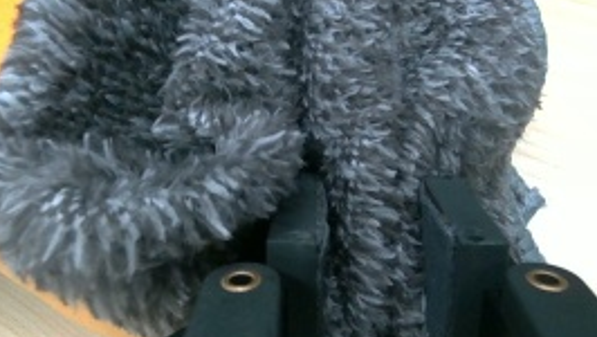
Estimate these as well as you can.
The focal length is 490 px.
Depth to point (315, 293), please. In millimeters, please.
Close to 75 mm.
From this vantage point, how far off is point (506, 299)? In millimeters, please.
Approximately 67 mm.
How far away does point (344, 126) sit from the point where this was shot? In millimeters, please.
Depth: 93 mm.
